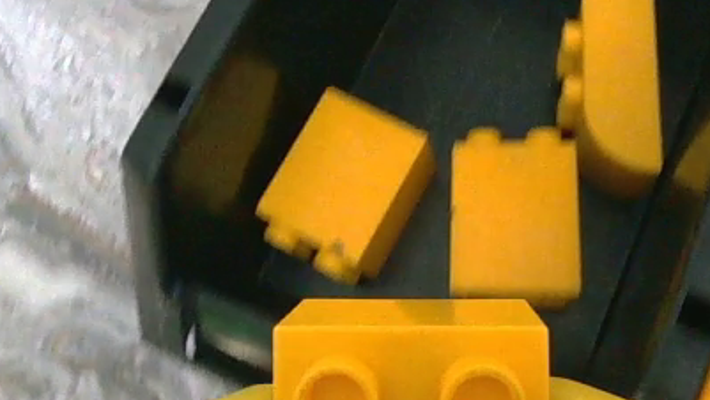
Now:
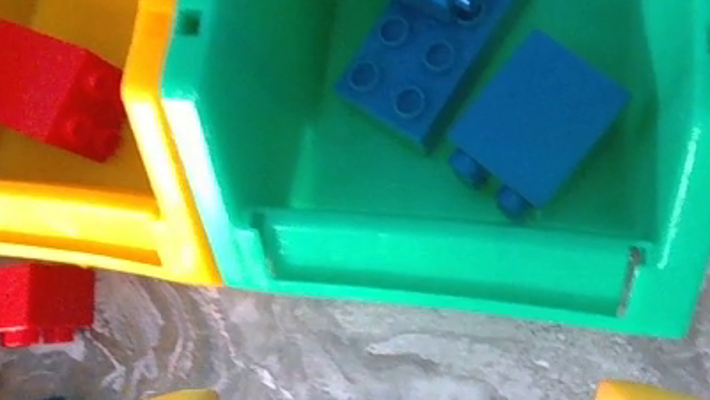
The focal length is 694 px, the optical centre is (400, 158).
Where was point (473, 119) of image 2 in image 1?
out of view
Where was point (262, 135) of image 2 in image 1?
out of view
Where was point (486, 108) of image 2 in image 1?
out of view
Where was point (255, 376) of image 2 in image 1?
out of view
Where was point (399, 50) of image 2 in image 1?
out of view
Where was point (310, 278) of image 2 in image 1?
out of view
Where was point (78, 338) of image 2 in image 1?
out of view
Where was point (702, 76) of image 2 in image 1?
out of view
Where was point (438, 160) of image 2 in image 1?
out of view
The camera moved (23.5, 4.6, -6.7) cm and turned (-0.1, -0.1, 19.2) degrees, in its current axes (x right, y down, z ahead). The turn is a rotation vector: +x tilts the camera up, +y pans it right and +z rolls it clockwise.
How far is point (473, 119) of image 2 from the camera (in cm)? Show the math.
Same point in image 1: out of view, so can't triangulate
Depth ~ 18.3 cm
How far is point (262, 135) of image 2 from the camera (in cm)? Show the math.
Same point in image 1: out of view, so can't triangulate
Depth ~ 18.3 cm
